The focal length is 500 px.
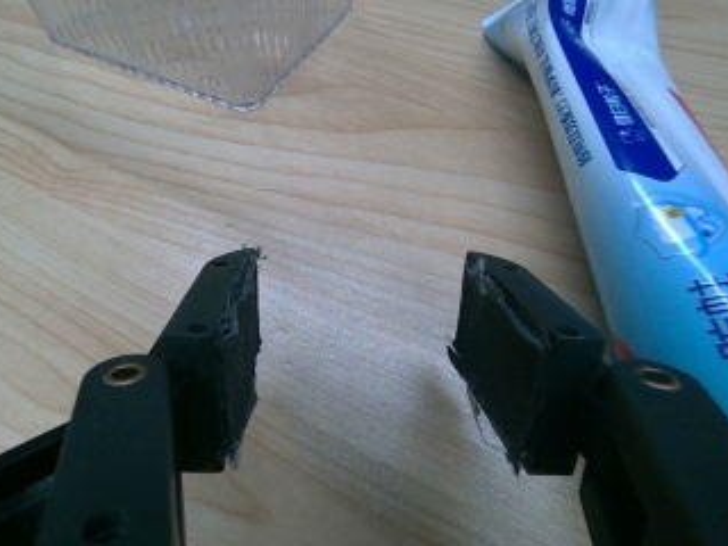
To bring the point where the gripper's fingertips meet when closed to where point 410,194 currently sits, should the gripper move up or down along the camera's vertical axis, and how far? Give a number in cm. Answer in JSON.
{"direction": "up", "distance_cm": 3.0}

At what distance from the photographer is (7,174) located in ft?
0.487

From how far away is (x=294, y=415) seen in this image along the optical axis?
0.373 ft

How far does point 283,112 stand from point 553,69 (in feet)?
0.277

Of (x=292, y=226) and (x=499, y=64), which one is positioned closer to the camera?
(x=292, y=226)

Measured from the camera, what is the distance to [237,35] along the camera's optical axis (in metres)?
0.142

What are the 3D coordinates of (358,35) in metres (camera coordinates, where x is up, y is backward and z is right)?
(0.093, -0.193, -0.003)

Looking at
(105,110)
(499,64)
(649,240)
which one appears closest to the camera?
(649,240)

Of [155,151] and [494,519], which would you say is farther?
[155,151]

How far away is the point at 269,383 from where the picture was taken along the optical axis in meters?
0.117

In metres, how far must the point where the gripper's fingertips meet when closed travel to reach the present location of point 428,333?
0.024

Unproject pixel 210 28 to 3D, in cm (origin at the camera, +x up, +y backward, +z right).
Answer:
(7.3, -14.4, -4.6)

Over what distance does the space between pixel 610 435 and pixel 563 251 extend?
0.083m

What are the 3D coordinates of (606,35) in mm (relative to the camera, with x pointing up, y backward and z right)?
(69, -150, 70)

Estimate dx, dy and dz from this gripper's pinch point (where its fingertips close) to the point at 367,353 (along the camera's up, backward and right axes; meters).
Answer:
(-0.013, -0.010, 0.002)

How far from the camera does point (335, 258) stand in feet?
0.451

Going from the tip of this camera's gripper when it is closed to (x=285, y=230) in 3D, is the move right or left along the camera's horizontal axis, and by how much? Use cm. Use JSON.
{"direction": "left", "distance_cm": 2.1}

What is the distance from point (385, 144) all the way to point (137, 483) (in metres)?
0.134

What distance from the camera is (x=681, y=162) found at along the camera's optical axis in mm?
114

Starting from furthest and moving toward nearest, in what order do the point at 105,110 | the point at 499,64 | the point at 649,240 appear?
the point at 499,64
the point at 105,110
the point at 649,240

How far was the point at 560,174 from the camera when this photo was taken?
0.519 feet

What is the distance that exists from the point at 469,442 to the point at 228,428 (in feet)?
0.201

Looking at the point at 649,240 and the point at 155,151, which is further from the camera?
the point at 155,151

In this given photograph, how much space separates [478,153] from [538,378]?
0.341 ft

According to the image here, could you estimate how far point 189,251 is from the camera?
136mm

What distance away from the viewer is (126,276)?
0.131 metres

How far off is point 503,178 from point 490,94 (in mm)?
40
